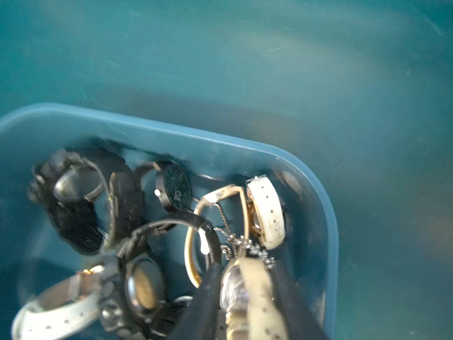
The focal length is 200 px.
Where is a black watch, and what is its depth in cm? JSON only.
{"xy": [78, 173], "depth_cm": 15.1}
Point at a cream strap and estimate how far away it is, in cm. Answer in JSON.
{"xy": [229, 190], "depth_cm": 15.1}
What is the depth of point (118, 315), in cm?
10.8
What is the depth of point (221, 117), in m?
0.202
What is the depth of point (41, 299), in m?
0.113
